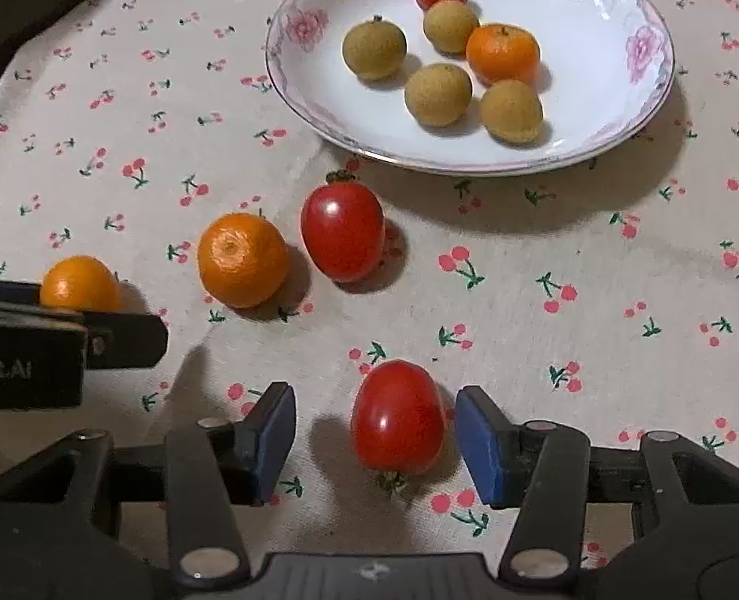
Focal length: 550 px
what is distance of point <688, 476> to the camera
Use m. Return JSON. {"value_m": 0.078}
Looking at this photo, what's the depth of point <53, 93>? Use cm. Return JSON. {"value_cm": 29.2}
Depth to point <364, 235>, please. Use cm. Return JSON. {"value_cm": 19.6}
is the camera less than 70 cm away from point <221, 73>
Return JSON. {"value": true}
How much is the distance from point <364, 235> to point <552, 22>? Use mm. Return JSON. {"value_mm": 168}
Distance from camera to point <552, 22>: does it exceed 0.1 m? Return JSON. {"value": true}
